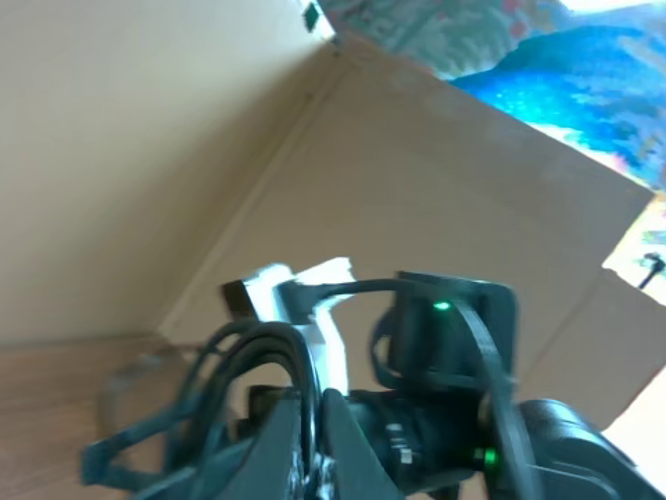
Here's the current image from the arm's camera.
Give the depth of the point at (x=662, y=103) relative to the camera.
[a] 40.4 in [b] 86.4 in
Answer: b
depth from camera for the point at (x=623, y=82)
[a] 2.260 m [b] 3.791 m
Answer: a
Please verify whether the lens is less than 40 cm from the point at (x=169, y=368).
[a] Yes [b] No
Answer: b
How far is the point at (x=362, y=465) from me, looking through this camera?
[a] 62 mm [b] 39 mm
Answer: a
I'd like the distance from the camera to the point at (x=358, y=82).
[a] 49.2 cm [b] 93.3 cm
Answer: b
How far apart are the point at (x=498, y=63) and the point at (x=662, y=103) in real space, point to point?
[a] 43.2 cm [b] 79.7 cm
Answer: b
